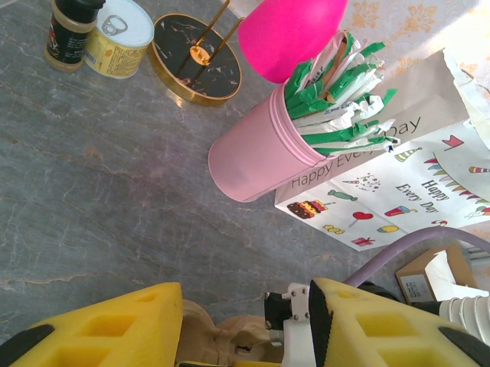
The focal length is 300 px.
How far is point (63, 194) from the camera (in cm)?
30.2
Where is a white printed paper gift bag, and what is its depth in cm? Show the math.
Location: (366, 199)
Endpoints: (345, 243), (484, 100)
Span in pixels = √((484 - 345)² + (243 - 100)²) = 199 px
Real span ≈ 28.8 cm
Distance = focal length × real span / span in pixels = 300 × 28.8 / 199 = 43.4 cm
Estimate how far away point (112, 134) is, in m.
0.35
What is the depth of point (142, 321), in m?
0.07
